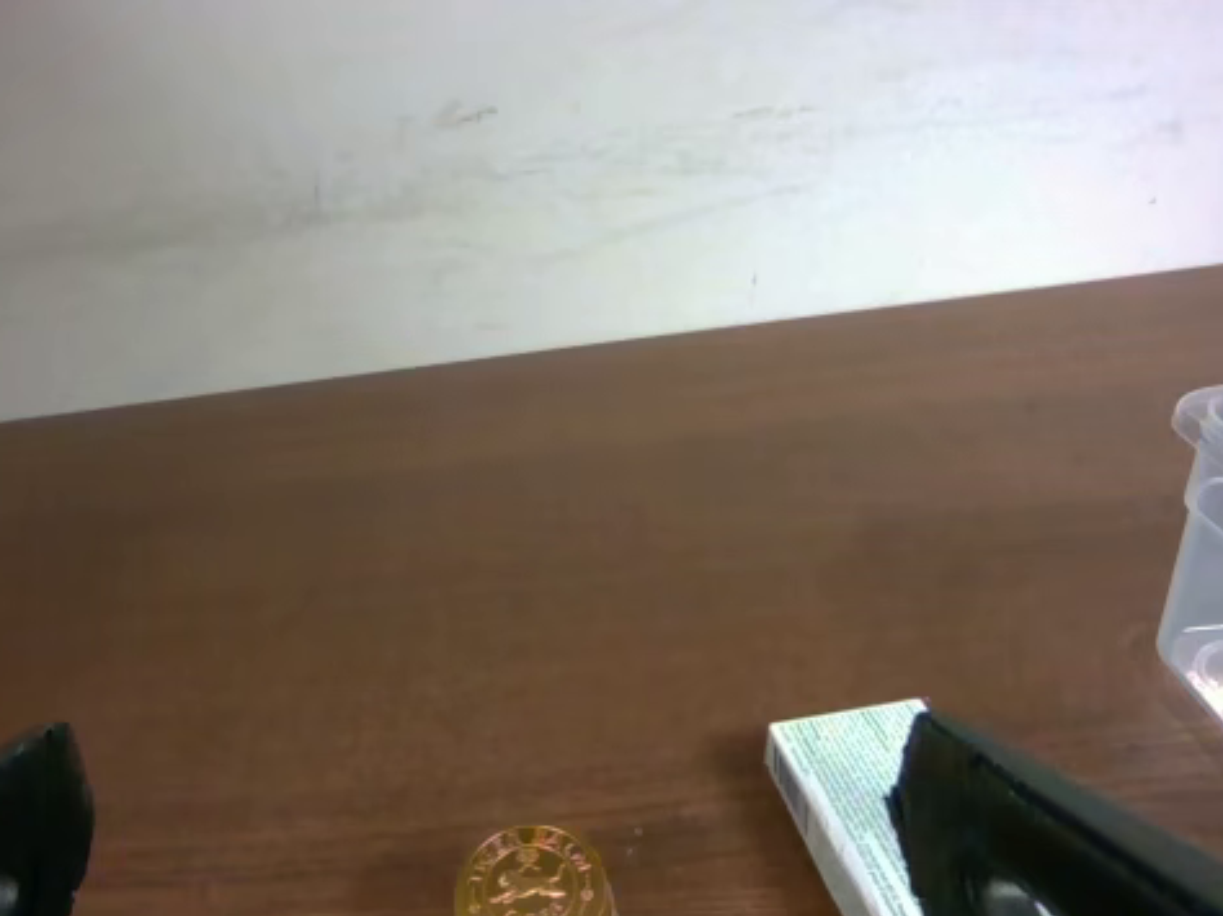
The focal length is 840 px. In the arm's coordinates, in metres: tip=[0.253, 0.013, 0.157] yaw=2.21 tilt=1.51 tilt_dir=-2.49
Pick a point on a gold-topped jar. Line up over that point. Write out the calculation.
Gold-topped jar: at (535, 886)
Spot straight below the gripper: below the picture
Gap right in the picture: about -0.007 m
Gap up in the picture: about 0.060 m
Picture right, in the arm's axes = (cos(yaw), sin(yaw)) = (cos(2.21), sin(2.21)) = (-0.597, 0.803)
Picture up, in the arm's axes = (-sin(yaw), cos(yaw)) = (-0.803, -0.597)
Move = gap right * picture right + gap up * picture up = -0.007 * (-0.597, 0.803) + 0.060 * (-0.803, -0.597) = (-0.044, -0.041) m
Target = tip + move = (0.253, 0.013) + (-0.044, -0.041) = (0.209, -0.028) m
Length of the move = sqrt((-0.044)^2 + (-0.041)^2) = 0.060 m
Lined up to begin with (within 0.02 m)? 0.060 >= 0.02, so no
